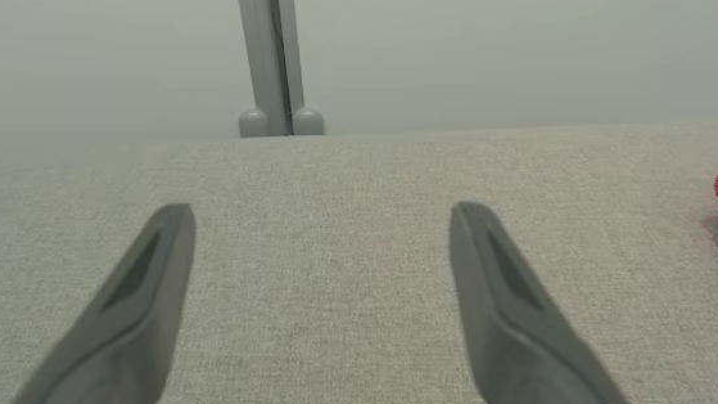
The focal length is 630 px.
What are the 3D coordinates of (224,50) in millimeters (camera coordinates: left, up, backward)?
(170, 188, -770)

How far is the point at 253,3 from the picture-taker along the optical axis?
73.8 cm

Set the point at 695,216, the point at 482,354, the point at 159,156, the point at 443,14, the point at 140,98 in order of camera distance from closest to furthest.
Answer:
1. the point at 482,354
2. the point at 695,216
3. the point at 159,156
4. the point at 443,14
5. the point at 140,98

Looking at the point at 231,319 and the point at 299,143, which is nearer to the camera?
the point at 231,319

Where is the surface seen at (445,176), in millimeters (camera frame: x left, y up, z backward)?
(-55, 16, -417)

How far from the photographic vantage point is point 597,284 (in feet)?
1.055

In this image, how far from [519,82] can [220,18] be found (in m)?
0.373

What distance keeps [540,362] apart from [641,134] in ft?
1.411

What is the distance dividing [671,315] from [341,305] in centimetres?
15.2

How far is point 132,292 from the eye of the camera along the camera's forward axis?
0.084 metres

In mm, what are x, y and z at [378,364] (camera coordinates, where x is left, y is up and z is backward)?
(-7, -71, -281)

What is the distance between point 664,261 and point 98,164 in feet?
1.246

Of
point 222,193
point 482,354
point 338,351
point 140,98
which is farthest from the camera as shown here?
point 140,98

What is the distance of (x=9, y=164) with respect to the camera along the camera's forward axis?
1.563ft

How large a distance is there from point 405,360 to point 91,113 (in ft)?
2.242

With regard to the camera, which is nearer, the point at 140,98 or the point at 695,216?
the point at 695,216

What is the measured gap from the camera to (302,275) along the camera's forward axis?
331 millimetres

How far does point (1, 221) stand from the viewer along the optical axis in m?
0.389

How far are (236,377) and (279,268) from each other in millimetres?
73

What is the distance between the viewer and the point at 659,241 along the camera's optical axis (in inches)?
13.78

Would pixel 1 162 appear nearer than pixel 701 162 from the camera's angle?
No

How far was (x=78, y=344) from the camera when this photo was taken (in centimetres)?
7.5

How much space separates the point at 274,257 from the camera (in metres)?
0.345
